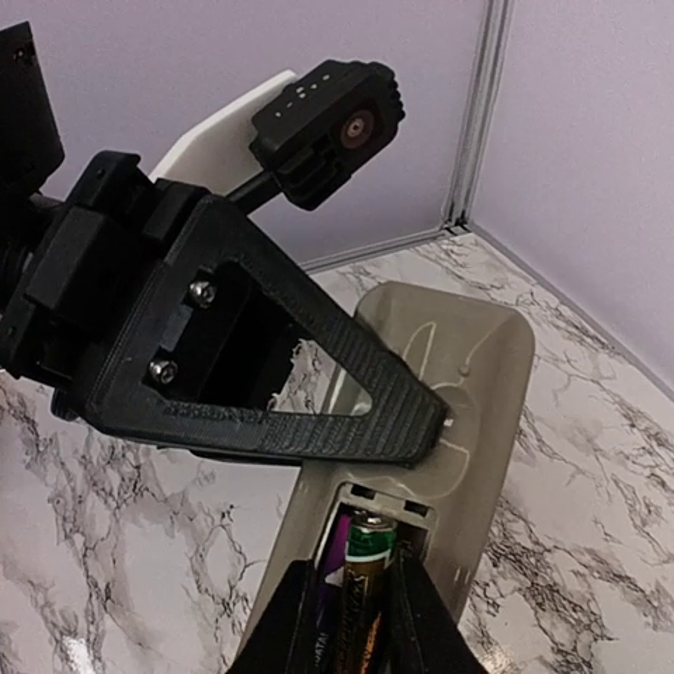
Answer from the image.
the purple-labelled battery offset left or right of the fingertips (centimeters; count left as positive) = +0.4
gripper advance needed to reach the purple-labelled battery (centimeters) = 0.8
